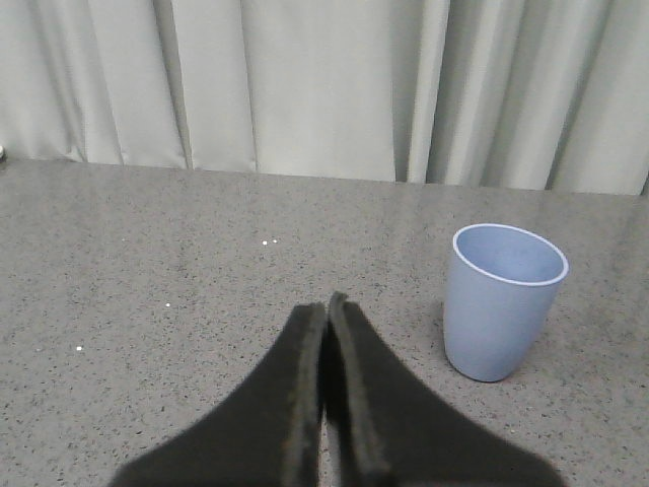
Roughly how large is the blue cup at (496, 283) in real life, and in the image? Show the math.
Physical size: about 12.0 cm
Endpoints: (456, 369), (522, 229)
Size in the image = sqrt((522 - 456)^2 + (369 - 229)^2) = 155 px
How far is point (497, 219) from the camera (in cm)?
62.5
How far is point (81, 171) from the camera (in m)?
0.66
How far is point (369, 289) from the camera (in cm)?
48.3
